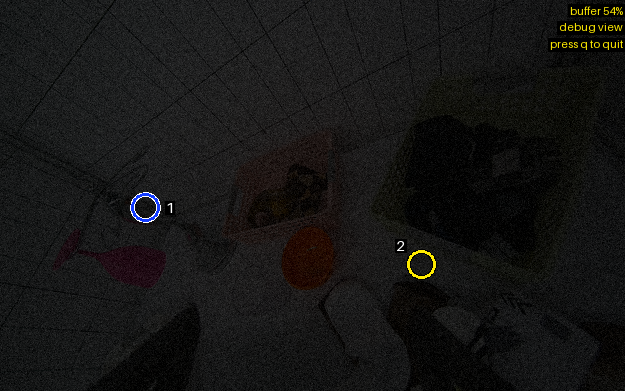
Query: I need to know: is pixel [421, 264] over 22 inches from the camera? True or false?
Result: False
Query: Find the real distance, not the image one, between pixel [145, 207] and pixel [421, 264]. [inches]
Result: My estimate is 36.7 inches.
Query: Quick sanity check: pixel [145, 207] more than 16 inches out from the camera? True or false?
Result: True
